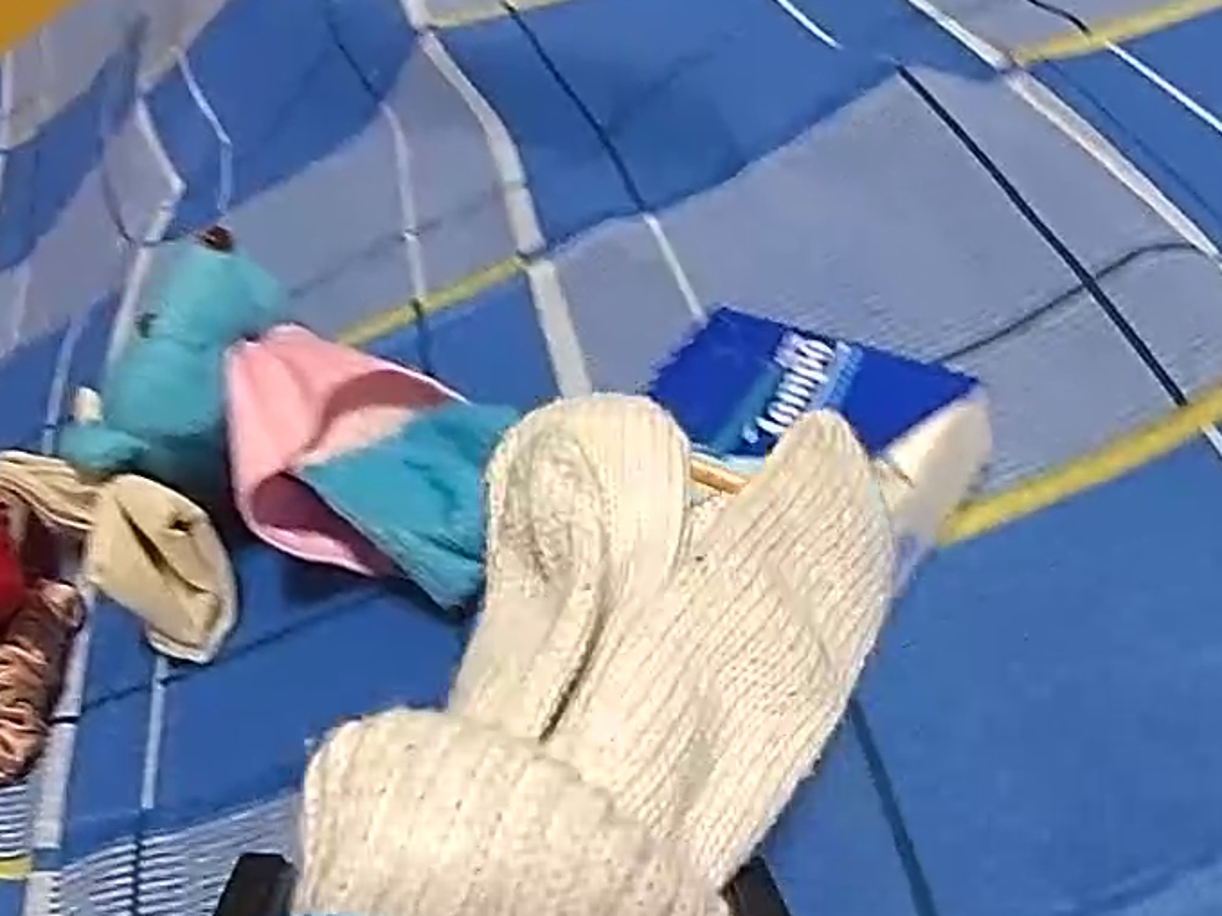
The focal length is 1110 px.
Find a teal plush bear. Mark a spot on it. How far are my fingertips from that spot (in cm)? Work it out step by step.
Where the fingertips would meet: at (506, 893), depth: about 12.9 cm
Teal plush bear: at (161, 423), depth: about 29.2 cm
Forward = object depth - fingertip depth = 29.2 - 12.9 = 16.3 cm
Right of the fingertips: about -9.3 cm
Down from the fingertips: about -8.2 cm
Distance = sqrt(forward^2 + right^2 + down^2) = sqrt(16.3^2 + (-9.3)^2 + (-8.2)^2) = 20.5 cm
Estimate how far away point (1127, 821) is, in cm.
17.0
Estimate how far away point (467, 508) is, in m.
0.25
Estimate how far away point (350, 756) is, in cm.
10.5
